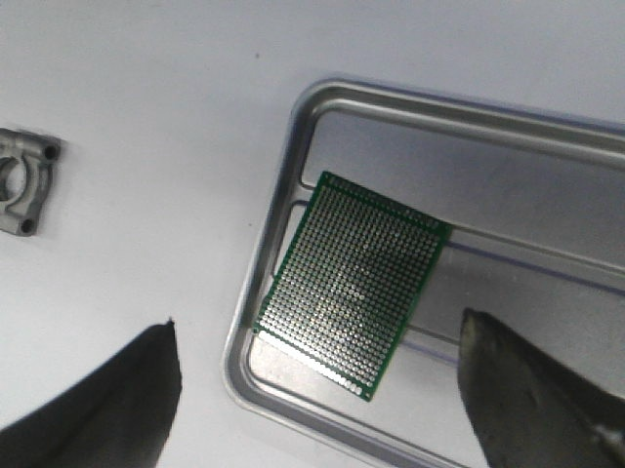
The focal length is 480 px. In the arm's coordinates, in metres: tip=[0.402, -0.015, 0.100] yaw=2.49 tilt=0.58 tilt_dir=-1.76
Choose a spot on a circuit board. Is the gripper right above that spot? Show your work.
Circuit board: at (339, 302)
Spot straight below the gripper: (372, 329)
Error right in the picture: about -0.013 m
Error up in the picture: about 0.011 m
Picture right, in the arm's axes = (cos(yaw), sin(yaw)) = (cos(2.49), sin(2.49)) = (-0.795, 0.606)
Picture up, in the arm's axes = (-sin(yaw), cos(yaw)) = (-0.606, -0.795)
Move = error right * picture right + error up * picture up = -0.013 * (-0.795, 0.606) + 0.011 * (-0.606, -0.795) = (0.004, -0.017) m
New position = tip + move = (0.402, -0.015) + (0.004, -0.017) = (0.406, -0.032) m
Distance to move = sqrt(0.004^2 + (-0.017)^2) = 0.017 m
Lined up (within 0.02 m)? 0.017 < 0.02, so yes
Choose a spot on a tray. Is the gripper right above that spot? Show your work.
Tray: at (528, 184)
Spot straight below the gripper: (372, 329)
Error right in the picture: about 0.061 m
Error up in the picture: about 0.052 m
Picture right, in the arm's axes = (cos(yaw), sin(yaw)) = (cos(2.49), sin(2.49)) = (-0.795, 0.606)
Picture up, in the arm's axes = (-sin(yaw), cos(yaw)) = (-0.606, -0.795)
Move = error right * picture right + error up * picture up = 0.061 * (-0.795, 0.606) + 0.052 * (-0.606, -0.795) = (-0.080, -0.004) m
New position = tip + move = (0.402, -0.015) + (-0.080, -0.004) = (0.322, -0.019) m
Distance to move = sqrt((-0.080)^2 + (-0.004)^2) = 0.080 m
Lined up (within 0.02 m)? 0.080 >= 0.02, so no
